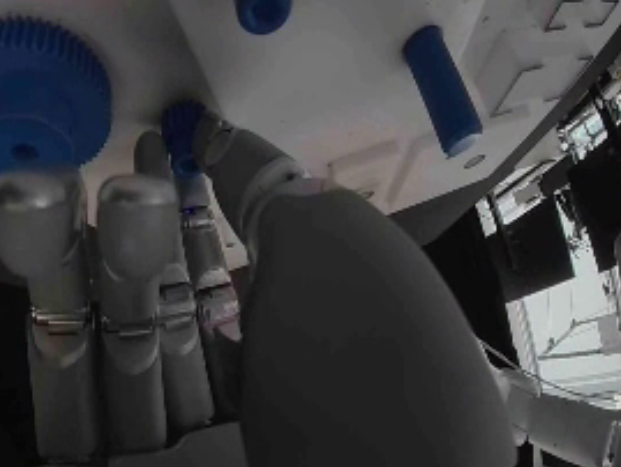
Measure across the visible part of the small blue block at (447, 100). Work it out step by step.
Real size ≈ 3.8 cm
Edge pixels: (419, 31), (466, 147)
Size in the image = sqrt((466 - 419)^2 + (147 - 31)^2) = 125 px
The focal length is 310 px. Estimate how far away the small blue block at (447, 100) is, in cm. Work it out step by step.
Depth = focal length * real size / size in the image = 310 * 3.8 / 125 = 9.4 cm
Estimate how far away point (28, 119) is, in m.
0.074
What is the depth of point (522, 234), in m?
1.263
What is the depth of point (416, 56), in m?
0.098
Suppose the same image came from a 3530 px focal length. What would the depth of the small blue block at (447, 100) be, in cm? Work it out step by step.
Depth = focal length * real size / size in the image = 3530 * 3.8 / 125 = 107.3 cm
